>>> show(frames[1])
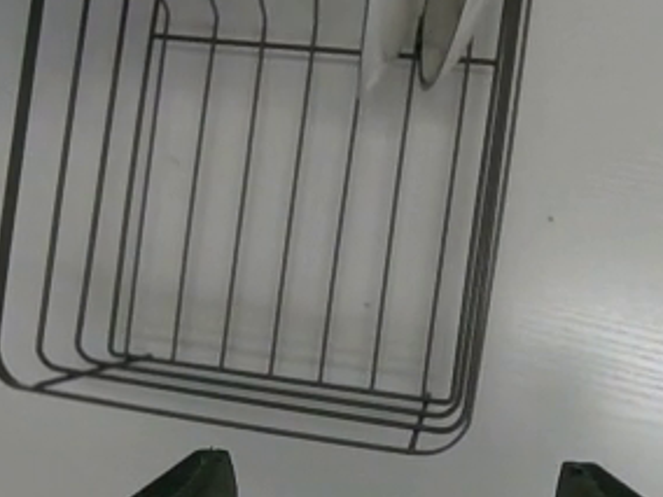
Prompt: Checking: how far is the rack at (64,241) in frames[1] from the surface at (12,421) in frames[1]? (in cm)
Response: 11.8

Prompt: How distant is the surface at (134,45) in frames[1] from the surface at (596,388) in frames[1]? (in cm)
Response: 34.7

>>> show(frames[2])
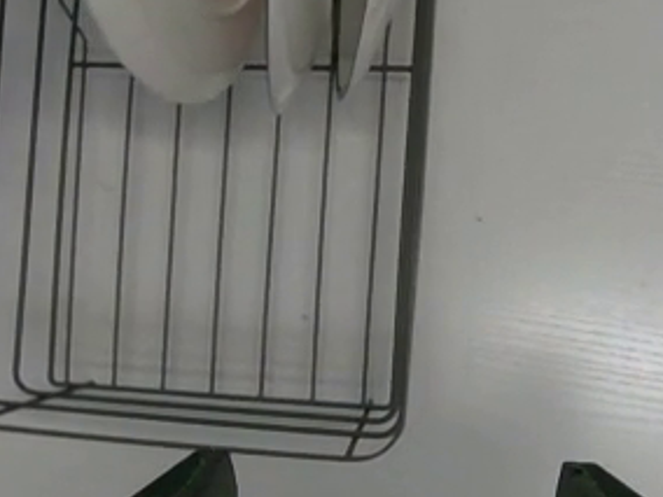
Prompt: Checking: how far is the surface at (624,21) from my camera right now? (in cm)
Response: 52.1

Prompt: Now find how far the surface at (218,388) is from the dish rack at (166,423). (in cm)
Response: 3.9

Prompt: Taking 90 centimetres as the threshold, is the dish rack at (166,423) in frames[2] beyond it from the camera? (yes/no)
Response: no

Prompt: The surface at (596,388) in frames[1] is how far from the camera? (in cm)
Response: 50.0

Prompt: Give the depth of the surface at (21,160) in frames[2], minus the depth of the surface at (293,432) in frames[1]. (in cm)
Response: 10.4

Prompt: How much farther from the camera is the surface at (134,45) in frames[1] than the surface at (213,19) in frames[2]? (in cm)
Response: 16.3

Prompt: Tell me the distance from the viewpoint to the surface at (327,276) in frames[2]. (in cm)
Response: 54.0

